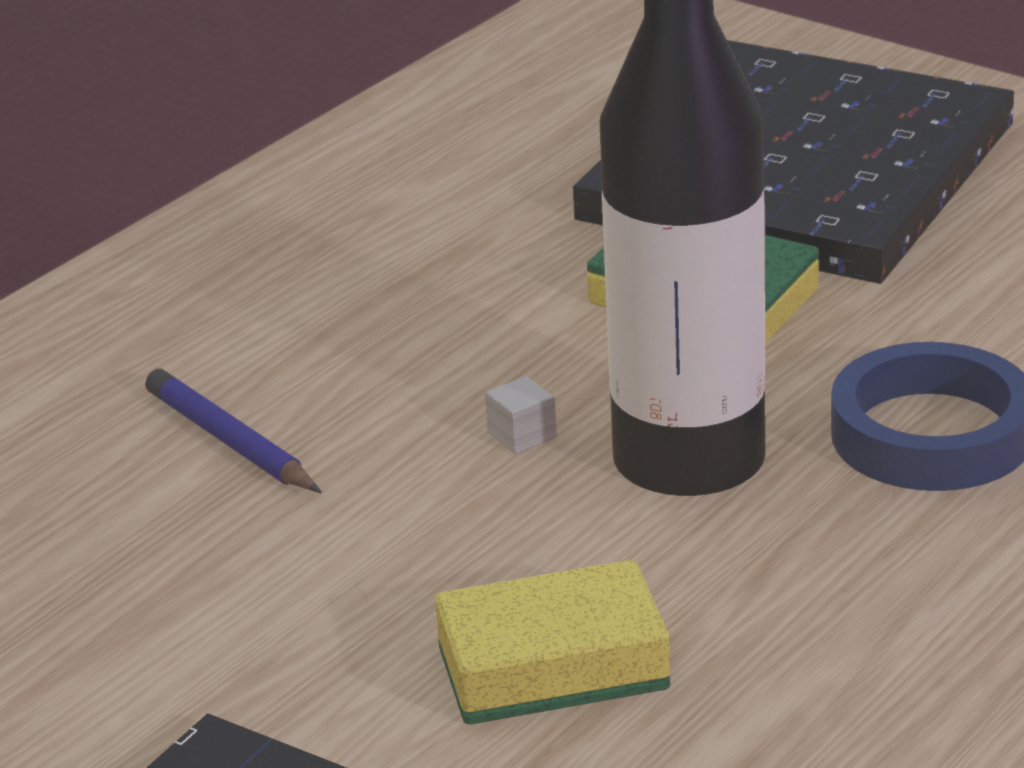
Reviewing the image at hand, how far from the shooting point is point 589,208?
1616mm

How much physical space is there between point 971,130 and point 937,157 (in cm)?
3.9

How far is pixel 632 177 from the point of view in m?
1.301

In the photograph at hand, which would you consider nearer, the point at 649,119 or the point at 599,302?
the point at 649,119

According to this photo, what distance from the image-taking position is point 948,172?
1.608 meters

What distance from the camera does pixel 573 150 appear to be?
1699 millimetres

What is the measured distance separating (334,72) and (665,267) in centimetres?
233.0

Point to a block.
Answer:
(521,414)

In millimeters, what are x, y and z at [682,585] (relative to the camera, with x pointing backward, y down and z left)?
(-1322, 94, -79)

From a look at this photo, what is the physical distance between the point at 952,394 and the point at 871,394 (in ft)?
0.143

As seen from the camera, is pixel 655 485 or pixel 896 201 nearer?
pixel 655 485

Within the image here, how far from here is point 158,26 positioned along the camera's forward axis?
3749mm

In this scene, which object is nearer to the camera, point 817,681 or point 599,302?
point 817,681

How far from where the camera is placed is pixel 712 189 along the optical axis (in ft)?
4.253

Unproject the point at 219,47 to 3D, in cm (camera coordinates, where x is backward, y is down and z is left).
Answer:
(-368.4, -43.6, 37.9)

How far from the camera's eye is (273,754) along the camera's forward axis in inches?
47.97

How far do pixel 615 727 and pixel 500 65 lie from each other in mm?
669

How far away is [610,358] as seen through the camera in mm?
1377
